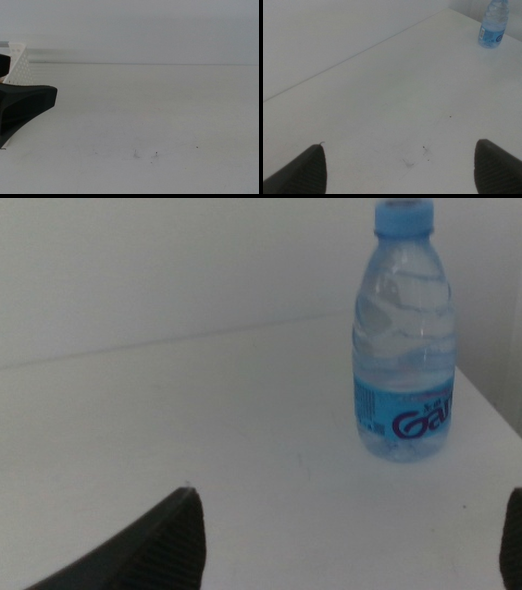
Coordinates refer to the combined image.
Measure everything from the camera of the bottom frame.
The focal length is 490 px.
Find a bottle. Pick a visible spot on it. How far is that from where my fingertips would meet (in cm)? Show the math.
Where the fingertips would meet: at (349, 529), depth ~ 11.9 cm
Bottle: at (405, 335), depth ~ 27.7 cm
Forward = object depth - fingertip depth = 27.7 - 11.9 = 15.8 cm
Right of the fingertips ~ 4.2 cm
Down from the fingertips ~ -6.6 cm
Total distance = sqrt(forward**2 + right**2 + down**2) = sqrt(15.8**2 + 4.2**2 + (-6.6)**2) = 17.6 cm
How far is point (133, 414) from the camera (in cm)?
41.3
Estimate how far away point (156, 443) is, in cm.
37.5
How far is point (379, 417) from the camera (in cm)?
30.4
